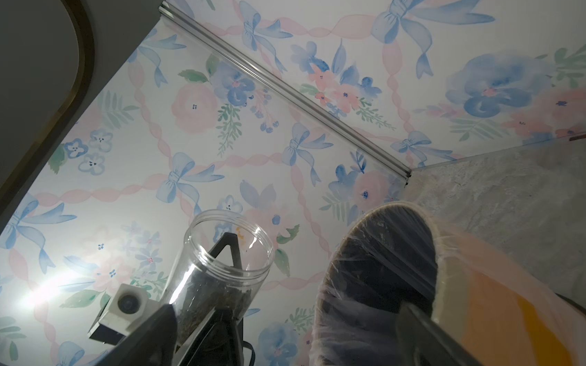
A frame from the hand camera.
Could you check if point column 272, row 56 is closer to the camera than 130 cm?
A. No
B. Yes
B.
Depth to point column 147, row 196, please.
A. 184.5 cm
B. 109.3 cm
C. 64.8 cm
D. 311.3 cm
C.
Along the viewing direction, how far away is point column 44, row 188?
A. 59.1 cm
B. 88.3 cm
A.
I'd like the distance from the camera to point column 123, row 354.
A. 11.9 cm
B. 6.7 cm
B.
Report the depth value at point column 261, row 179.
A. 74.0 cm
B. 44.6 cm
A.
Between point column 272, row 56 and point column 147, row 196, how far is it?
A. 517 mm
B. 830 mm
A.
